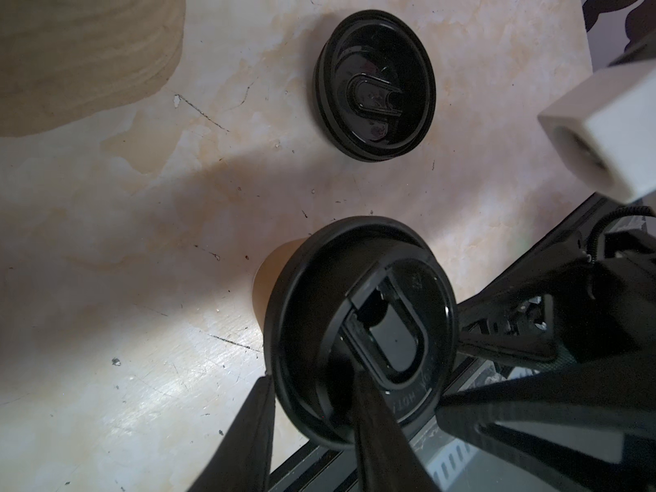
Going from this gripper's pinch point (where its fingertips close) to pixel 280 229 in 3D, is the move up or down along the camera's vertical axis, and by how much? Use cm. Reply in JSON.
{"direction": "up", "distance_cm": 5.8}

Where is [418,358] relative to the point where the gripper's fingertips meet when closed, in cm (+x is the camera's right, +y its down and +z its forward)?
(4.2, -0.6, 1.6)

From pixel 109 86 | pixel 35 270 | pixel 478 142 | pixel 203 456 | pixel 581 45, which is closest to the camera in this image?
pixel 109 86

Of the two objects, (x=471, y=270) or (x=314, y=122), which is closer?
(x=314, y=122)

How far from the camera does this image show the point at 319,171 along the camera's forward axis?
0.671ft

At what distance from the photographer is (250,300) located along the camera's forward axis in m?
0.184

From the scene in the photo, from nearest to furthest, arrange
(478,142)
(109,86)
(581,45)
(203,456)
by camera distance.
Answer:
(109,86) → (203,456) → (478,142) → (581,45)

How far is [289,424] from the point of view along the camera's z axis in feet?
0.666

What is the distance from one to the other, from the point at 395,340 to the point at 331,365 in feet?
0.088

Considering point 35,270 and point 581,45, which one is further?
point 581,45

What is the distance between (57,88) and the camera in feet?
0.267

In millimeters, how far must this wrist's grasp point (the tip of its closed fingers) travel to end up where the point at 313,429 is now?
16

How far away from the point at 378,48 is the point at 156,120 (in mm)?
160

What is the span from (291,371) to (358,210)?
14.6 cm

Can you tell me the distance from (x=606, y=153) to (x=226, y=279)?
0.180 m

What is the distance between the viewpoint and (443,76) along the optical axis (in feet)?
0.859

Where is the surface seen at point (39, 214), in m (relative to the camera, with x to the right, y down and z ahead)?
(-0.146, -0.015, 0.129)

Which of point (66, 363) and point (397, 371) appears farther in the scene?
point (66, 363)

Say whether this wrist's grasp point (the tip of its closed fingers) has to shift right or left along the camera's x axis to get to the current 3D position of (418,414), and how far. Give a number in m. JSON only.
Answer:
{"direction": "right", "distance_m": 0.041}

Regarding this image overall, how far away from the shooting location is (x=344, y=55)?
19.0 cm

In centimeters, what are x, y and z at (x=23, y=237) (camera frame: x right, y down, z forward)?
(-15.2, -0.4, 12.7)

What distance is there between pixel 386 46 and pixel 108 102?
18.0cm

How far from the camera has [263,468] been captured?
7.8 centimetres

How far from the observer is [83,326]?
14.1 cm

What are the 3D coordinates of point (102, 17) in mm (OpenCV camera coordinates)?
(-62, -59, 69)

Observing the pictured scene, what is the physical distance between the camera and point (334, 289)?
9.7cm

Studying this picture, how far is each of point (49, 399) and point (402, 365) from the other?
0.582 ft
